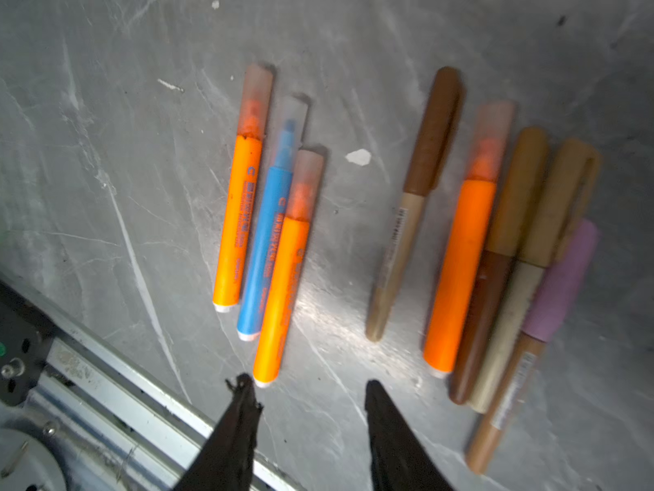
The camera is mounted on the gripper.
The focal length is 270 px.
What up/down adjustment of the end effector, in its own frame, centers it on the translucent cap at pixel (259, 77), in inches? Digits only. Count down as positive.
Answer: -3.7
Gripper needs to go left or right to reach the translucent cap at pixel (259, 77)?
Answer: left
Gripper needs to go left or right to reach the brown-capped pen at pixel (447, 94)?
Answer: right
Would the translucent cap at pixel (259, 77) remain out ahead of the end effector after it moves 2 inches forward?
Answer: Yes
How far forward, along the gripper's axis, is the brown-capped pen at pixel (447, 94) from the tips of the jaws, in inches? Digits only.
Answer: 3.4
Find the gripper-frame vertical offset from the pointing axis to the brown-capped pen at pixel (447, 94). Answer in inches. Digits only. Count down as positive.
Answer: -3.4
